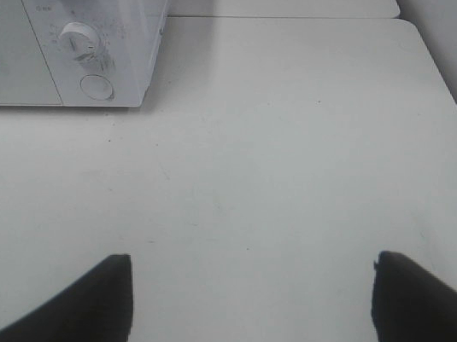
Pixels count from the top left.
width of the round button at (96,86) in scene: 3.6 cm.
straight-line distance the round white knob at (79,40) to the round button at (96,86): 7.0 cm.
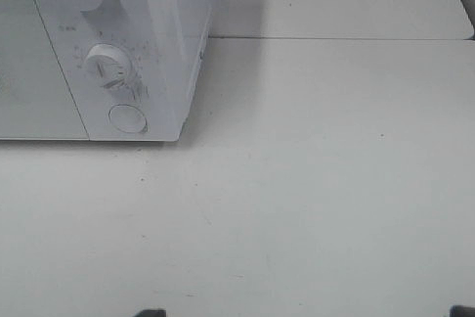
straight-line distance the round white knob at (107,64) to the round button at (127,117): 7.2 cm.
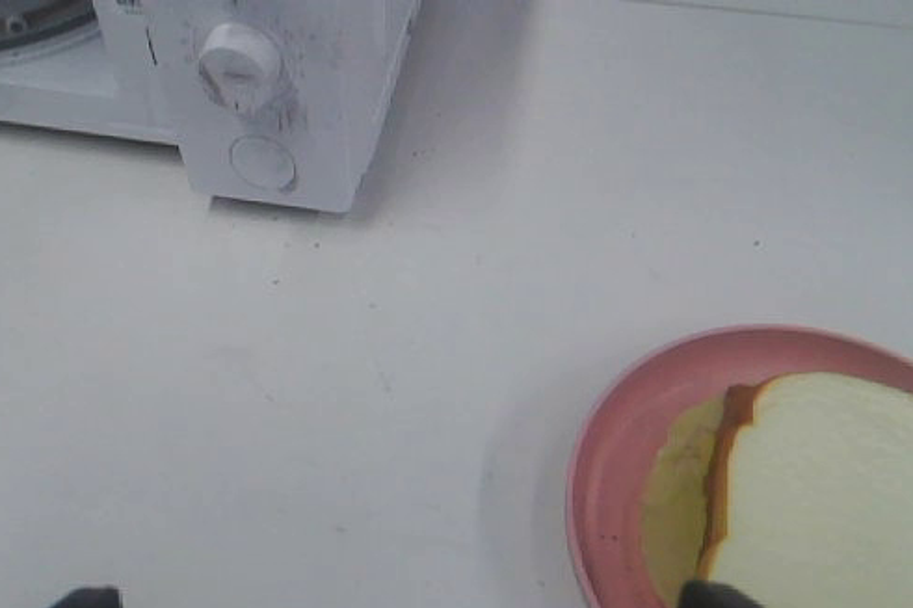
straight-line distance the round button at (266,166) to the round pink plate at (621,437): 23.2 cm.
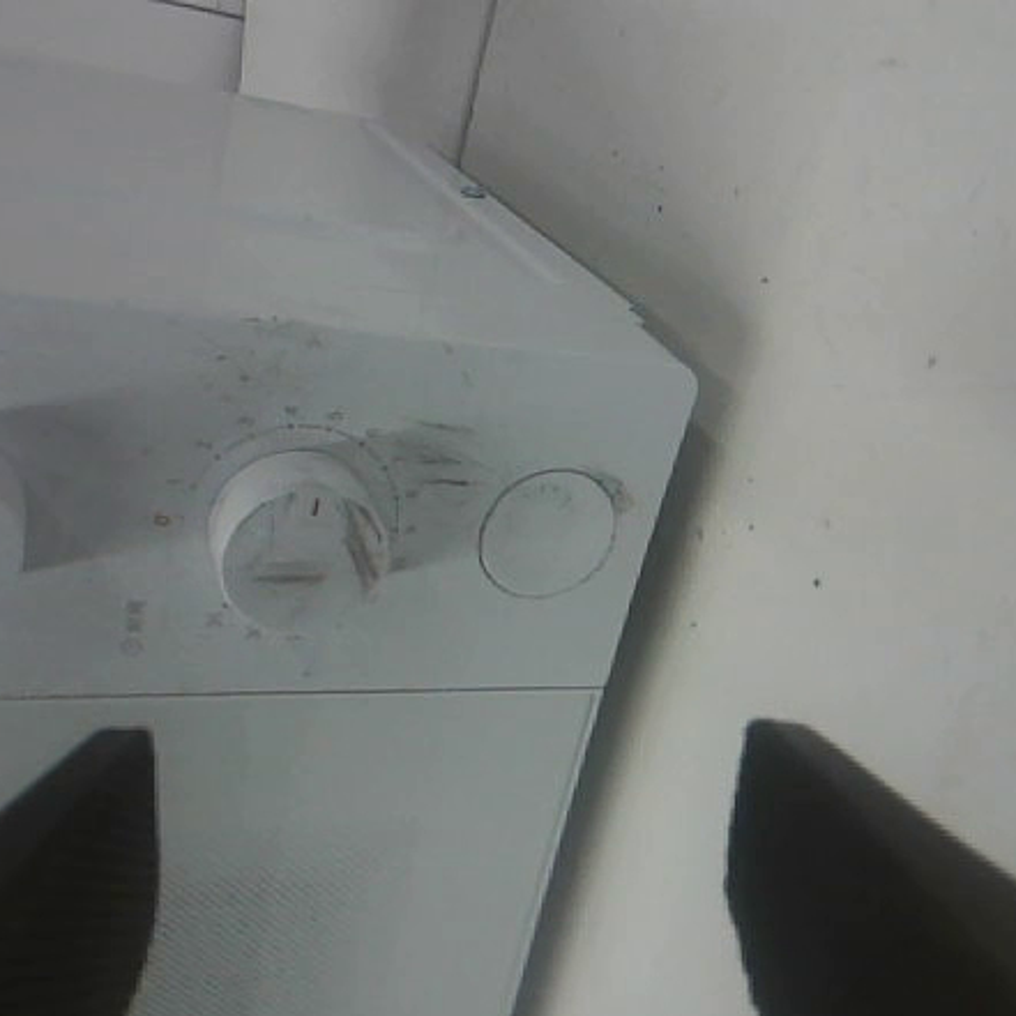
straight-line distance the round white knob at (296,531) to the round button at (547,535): 6.7 cm.
